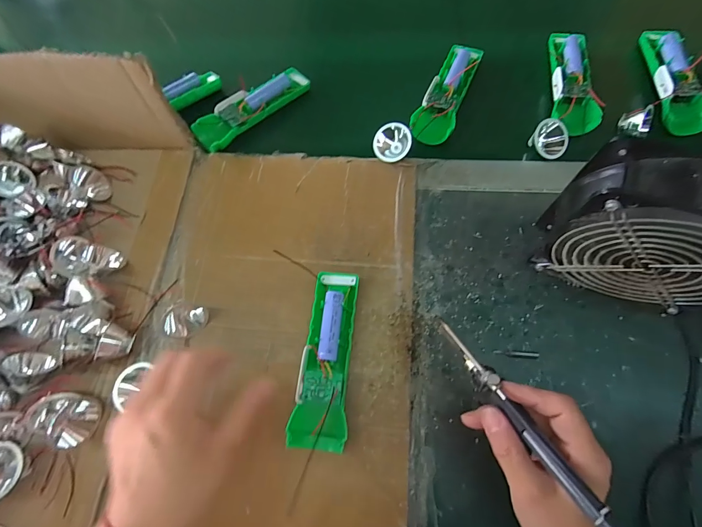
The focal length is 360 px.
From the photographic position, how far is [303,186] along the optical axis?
0.412 metres

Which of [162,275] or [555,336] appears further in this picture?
[162,275]

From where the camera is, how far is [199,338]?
36.1cm

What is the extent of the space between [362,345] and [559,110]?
332 millimetres

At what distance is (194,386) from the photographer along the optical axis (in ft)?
0.801

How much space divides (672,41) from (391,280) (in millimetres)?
396

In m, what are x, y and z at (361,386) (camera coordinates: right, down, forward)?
(0.010, 0.117, 0.340)

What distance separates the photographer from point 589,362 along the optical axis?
1.090 feet

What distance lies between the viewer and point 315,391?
1.042ft

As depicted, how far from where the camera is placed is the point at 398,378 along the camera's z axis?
34.1 cm

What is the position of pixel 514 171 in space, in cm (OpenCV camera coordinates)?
(18.2, -10.3, 40.1)

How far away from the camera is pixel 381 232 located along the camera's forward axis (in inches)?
15.31

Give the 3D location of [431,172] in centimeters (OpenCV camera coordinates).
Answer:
(9.2, -10.4, 40.9)

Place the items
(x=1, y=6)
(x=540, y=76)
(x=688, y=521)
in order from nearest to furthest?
(x=688, y=521), (x=540, y=76), (x=1, y=6)

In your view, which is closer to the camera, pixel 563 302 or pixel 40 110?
pixel 563 302

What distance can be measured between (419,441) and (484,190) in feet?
0.875

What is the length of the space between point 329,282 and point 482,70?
35.3 centimetres

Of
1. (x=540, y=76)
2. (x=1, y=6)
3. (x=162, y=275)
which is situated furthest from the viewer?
(x=1, y=6)

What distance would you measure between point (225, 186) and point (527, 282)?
349 millimetres

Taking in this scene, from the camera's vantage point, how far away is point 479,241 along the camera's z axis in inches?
15.00

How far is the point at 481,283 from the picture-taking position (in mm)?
369

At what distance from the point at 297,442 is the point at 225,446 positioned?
7.8 centimetres
